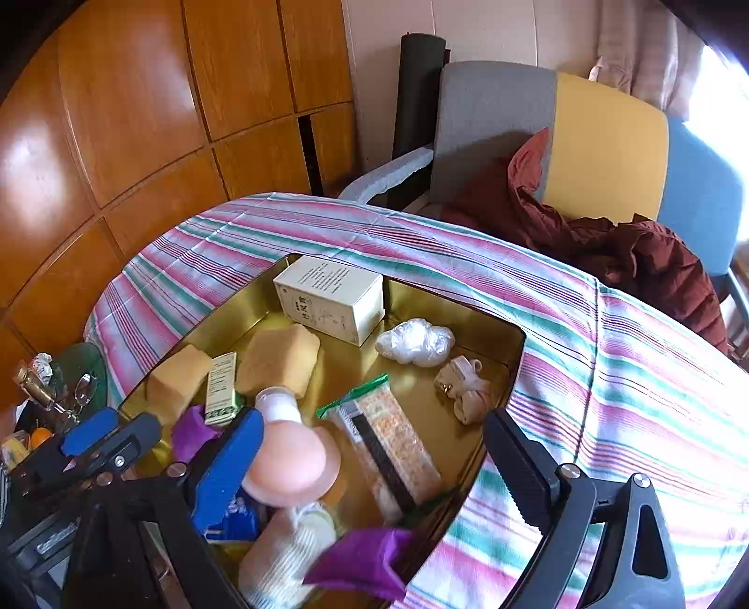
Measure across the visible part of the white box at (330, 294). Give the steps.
Real size: about 11.0 cm
Endpoints: (279, 274), (383, 316)
Apparent size = sqrt((383 - 279)^2 + (316 - 274)^2) = 112 px
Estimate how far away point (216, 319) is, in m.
0.268
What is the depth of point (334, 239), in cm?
42.0
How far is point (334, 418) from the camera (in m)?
0.194
